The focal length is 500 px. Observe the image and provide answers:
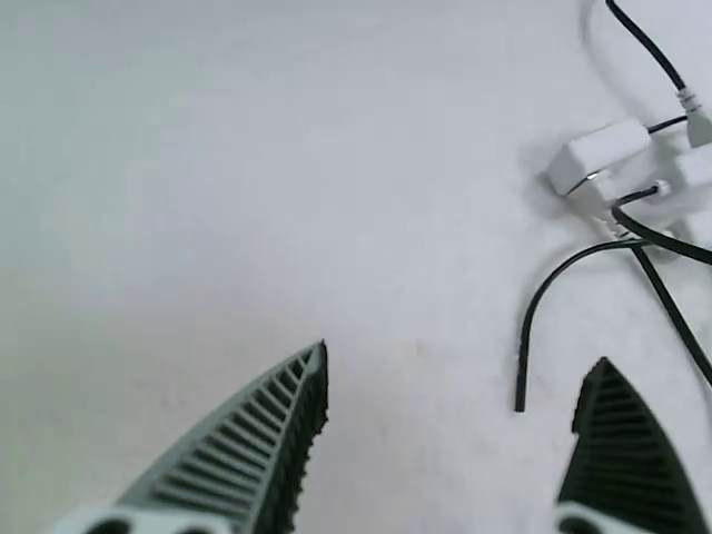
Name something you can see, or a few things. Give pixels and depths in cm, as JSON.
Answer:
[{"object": "white table", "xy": [224, 167], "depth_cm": 28.5}]

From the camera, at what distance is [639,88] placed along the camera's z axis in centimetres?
30.9

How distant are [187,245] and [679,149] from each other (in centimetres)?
28.4

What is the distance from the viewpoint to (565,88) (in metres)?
0.309

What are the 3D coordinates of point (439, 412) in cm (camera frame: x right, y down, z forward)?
(3.9, 6.8, 23.6)

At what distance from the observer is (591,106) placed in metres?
0.304

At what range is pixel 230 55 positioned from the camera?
31.5cm

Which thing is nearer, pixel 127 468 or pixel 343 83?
pixel 127 468

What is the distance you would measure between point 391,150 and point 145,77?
15.8 centimetres

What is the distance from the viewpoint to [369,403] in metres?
0.238

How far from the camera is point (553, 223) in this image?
0.900ft

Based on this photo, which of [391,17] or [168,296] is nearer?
[168,296]

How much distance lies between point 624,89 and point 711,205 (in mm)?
88

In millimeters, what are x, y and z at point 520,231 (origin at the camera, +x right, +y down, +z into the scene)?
(89, -19, 272)

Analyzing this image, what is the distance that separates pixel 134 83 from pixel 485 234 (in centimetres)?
22.8

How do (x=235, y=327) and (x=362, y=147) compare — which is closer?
(x=235, y=327)

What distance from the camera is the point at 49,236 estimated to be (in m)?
0.268

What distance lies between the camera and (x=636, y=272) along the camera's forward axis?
0.867 ft
